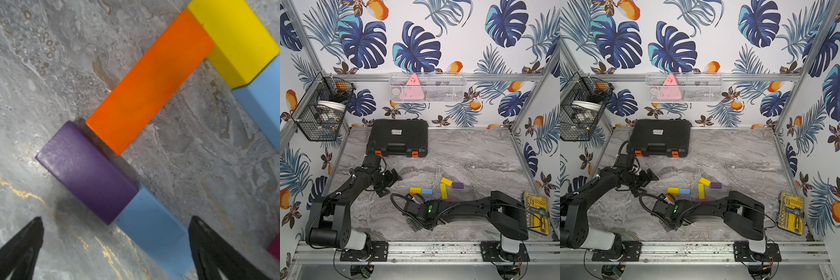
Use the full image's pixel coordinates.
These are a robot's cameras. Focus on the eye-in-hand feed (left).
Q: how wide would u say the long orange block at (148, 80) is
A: About 0.029 metres.
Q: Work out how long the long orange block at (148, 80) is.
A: About 0.091 metres.
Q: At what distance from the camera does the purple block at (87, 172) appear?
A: About 0.096 metres.
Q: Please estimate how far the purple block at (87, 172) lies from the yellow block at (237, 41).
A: About 0.122 metres.
